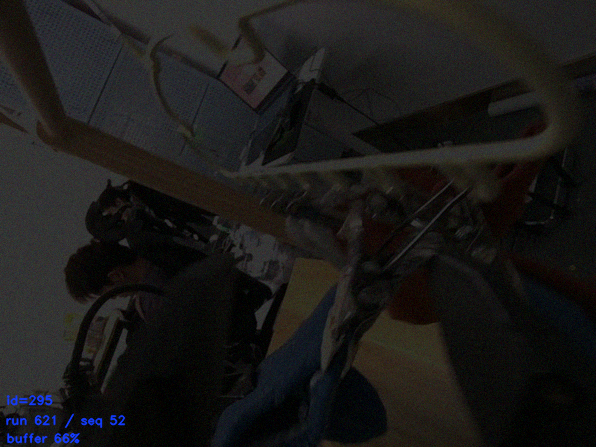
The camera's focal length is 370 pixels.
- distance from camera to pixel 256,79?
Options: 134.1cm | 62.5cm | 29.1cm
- 134.1cm
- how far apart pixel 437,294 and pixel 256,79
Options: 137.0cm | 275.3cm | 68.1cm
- 137.0cm
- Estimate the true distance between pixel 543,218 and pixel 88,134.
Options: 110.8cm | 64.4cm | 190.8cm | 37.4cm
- 110.8cm
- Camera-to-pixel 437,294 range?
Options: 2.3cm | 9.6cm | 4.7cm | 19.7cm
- 9.6cm
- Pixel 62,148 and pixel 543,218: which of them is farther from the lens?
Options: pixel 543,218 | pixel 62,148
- pixel 543,218
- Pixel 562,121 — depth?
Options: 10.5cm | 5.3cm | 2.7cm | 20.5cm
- 10.5cm
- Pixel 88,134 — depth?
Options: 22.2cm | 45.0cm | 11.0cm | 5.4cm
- 45.0cm
